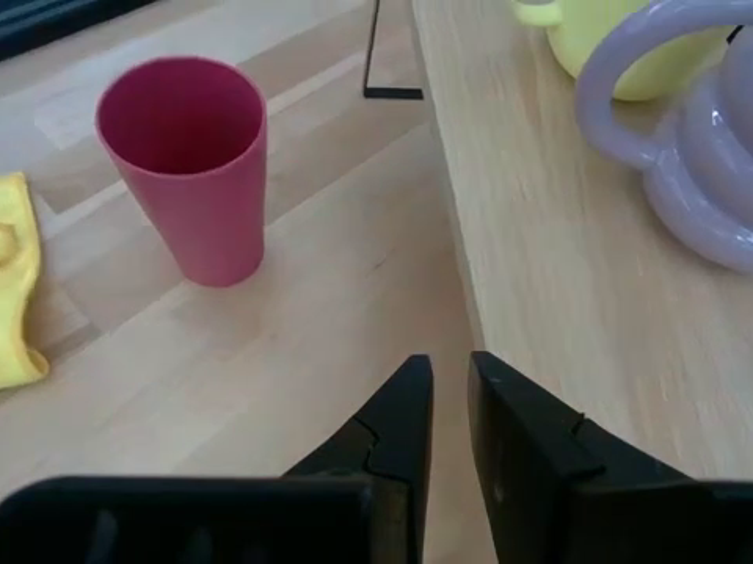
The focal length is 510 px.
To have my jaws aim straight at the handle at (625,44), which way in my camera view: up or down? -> Up
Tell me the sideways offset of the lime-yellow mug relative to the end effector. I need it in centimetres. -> 7.8 centimetres to the right
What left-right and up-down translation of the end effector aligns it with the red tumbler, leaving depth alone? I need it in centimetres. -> 12.5 centimetres to the left, 5.1 centimetres up
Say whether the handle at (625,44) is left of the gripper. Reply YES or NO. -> NO
